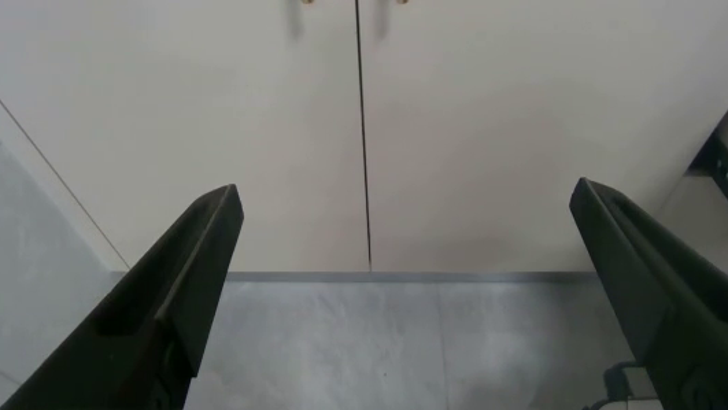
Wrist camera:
1. What's the z-distance of the spot at column 428, row 119 from the camera (millimetres)?
469 mm
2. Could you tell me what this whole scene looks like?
A pair of plain, pale doors meets at a thin dark gap above a grey floor. Two dark gripper jaws reach in from the left and right sides. Small gold-coloured fittings are just visible at the top edge.
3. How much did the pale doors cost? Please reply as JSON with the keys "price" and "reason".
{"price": null, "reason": "The photo doesn't show what the doors cost, so I can't tell."}
4. Depth to the spot at column 43, row 161, please. Use millimetres.
531 mm
5. What distance separates the spot at column 566, row 146 from the cabinet doors at column 364, row 103 (millimetres)?
229 mm
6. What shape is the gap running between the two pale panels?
It is a thin, nearly straight vertical line.
7. Along the viewing direction, how far away is the cabinet doors at column 364, row 103 (millimetres)?
457 mm
